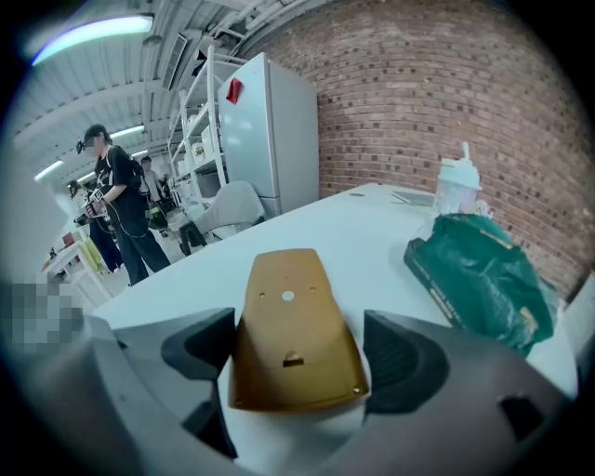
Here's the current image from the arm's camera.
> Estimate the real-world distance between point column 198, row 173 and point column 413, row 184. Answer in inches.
90.8 in.
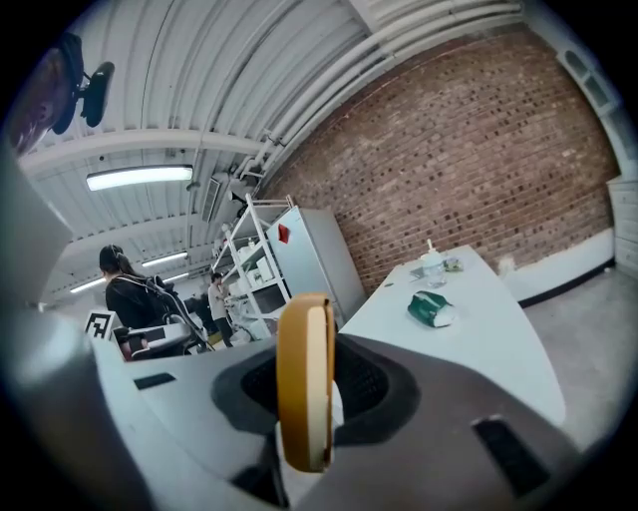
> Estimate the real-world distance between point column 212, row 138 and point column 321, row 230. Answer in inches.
67.1 in.
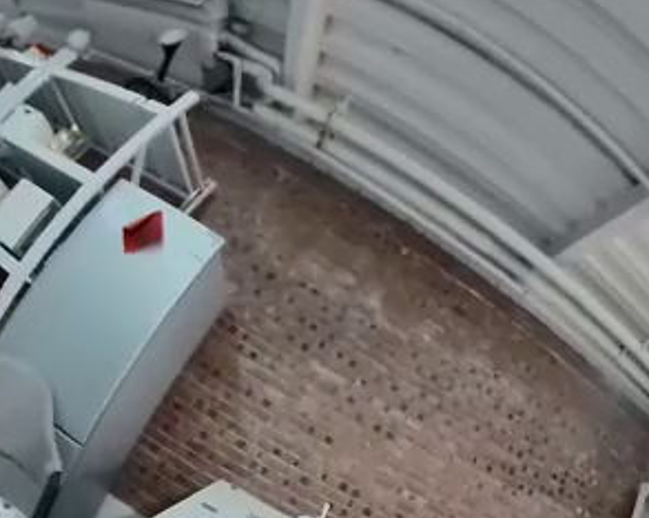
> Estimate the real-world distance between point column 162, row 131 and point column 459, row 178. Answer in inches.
67.5 in.
